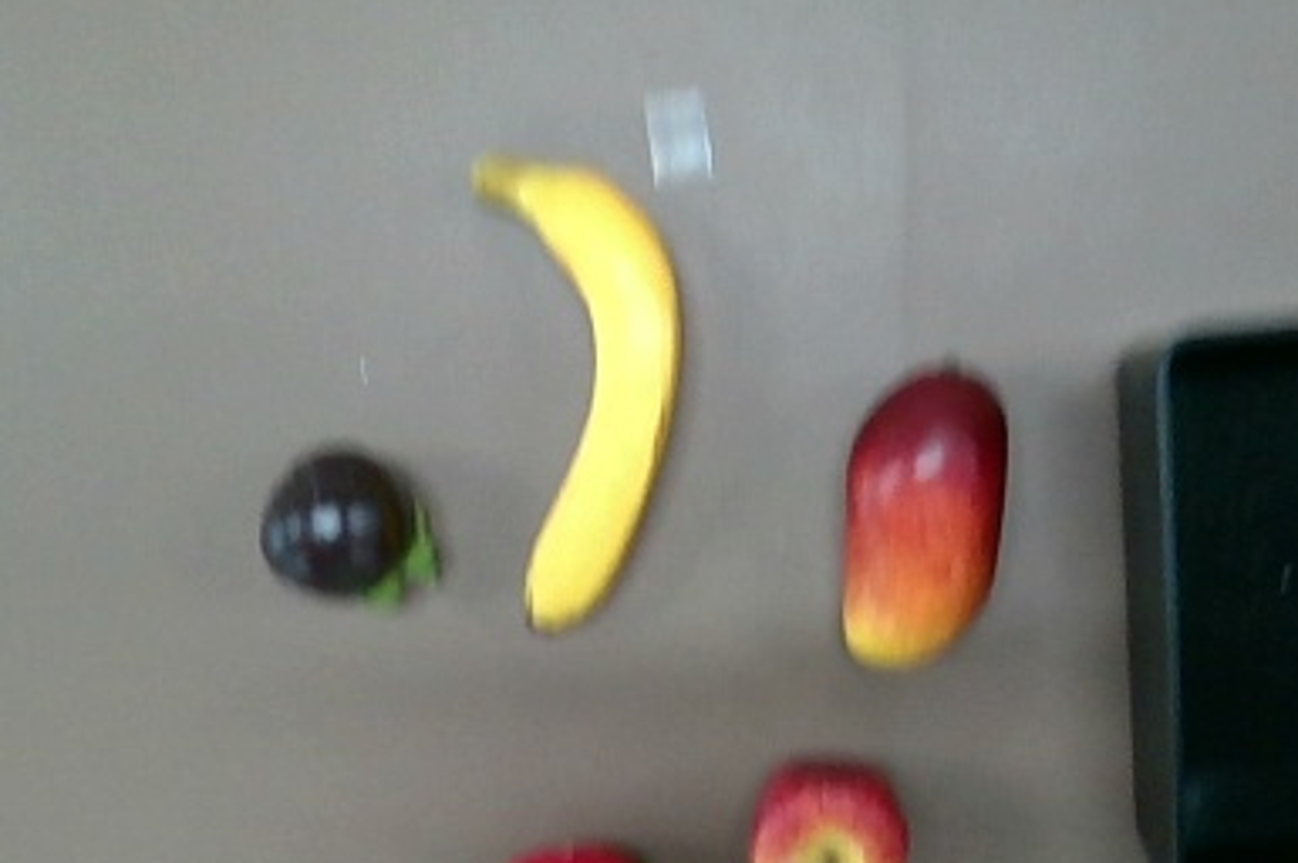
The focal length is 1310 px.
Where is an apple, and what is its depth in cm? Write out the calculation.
Location: (827, 857)
Edges: (753, 846), (908, 846)
Size in the image = 908 - 753 = 155 px
Physical size ≈ 6.2 cm
Depth = focal length * physical size / size in the image = 1310 * 6.2 / 155 = 52.4 cm
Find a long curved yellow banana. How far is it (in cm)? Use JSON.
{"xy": [595, 230], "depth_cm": 50.9}
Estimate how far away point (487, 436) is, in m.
0.553
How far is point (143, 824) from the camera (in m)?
0.589
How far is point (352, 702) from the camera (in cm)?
57.6
